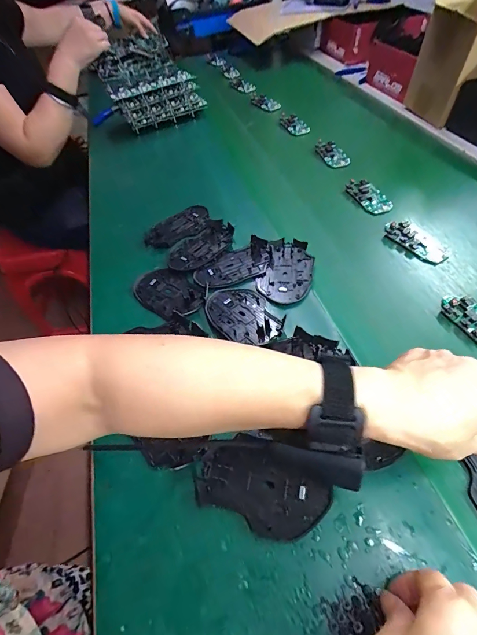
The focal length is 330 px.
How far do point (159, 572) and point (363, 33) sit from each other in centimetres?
118.5

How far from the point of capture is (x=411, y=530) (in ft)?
0.89

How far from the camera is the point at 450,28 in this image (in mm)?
574

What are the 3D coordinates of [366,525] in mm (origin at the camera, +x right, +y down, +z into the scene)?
(106, 173, 274)

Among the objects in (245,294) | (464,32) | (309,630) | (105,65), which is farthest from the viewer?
(105,65)

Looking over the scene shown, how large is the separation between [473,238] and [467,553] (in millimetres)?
407

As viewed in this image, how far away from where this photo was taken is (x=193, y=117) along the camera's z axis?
2.526 ft

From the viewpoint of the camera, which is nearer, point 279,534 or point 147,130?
point 279,534

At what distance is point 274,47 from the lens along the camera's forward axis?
98.3 cm

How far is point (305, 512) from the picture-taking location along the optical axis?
0.897ft

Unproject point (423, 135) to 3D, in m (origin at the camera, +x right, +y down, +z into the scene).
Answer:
(0.377, -0.371, 0.675)

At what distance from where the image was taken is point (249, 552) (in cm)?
27.4

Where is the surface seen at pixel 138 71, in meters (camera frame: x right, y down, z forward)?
(-0.315, -0.776, 1.043)

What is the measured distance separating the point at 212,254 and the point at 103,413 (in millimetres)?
315

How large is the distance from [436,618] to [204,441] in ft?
0.67

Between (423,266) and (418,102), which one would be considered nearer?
(423,266)

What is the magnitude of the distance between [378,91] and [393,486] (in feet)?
2.87

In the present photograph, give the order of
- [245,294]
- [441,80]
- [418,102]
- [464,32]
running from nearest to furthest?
[245,294]
[464,32]
[441,80]
[418,102]

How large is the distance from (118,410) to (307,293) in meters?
0.29

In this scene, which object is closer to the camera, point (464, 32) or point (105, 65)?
point (464, 32)

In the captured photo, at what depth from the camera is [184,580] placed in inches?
10.42

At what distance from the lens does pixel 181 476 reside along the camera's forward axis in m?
0.32

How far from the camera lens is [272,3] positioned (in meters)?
1.08
